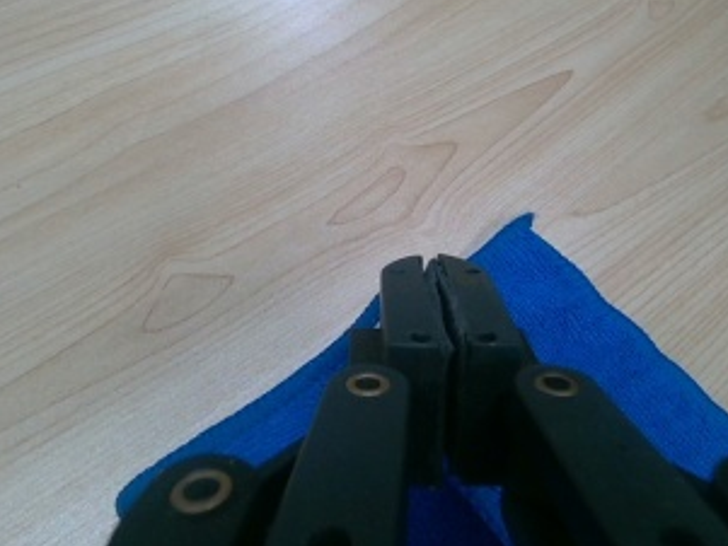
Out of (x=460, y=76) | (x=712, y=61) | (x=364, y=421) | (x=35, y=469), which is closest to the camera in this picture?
(x=364, y=421)

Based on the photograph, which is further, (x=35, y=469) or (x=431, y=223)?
(x=431, y=223)

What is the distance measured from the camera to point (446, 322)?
0.303ft

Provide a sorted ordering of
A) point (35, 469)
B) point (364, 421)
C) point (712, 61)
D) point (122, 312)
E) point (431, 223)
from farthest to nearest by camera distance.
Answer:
point (712, 61) → point (431, 223) → point (122, 312) → point (35, 469) → point (364, 421)

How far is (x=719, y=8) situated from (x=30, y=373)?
340 millimetres

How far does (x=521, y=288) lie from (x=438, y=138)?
6.8cm

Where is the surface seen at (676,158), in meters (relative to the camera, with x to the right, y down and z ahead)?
(0.130, -0.048, 0.214)

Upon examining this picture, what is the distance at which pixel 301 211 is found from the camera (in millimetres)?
184

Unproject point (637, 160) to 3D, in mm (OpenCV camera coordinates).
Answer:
(112, -46, 211)

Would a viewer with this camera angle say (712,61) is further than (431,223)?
Yes

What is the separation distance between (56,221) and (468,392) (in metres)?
0.15

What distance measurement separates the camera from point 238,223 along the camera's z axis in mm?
179

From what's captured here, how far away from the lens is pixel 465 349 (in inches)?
3.18

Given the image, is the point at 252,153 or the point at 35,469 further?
the point at 252,153

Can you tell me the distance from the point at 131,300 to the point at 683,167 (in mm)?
216

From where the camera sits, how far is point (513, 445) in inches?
2.92

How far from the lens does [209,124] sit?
0.20 m

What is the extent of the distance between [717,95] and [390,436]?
253mm

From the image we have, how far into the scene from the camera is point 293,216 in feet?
0.60

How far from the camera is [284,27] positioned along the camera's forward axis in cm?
22.0

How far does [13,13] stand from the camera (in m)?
0.21

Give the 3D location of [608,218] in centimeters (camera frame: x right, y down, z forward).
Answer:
(9.3, -2.1, 19.7)

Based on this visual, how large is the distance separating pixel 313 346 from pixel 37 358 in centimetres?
8.0
